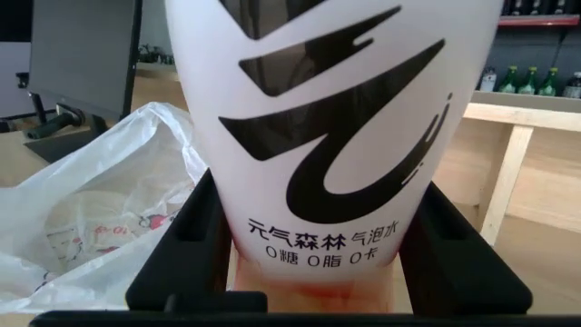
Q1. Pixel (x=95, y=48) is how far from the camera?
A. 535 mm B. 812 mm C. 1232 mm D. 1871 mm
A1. A.

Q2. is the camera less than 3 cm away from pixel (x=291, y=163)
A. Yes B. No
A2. B.

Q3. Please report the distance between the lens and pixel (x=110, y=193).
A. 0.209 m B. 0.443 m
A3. B.

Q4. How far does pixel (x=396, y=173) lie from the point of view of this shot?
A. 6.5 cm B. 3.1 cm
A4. A.

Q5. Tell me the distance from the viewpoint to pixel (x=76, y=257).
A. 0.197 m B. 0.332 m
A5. B.

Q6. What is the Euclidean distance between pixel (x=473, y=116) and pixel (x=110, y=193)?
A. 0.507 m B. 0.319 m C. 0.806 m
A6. A.

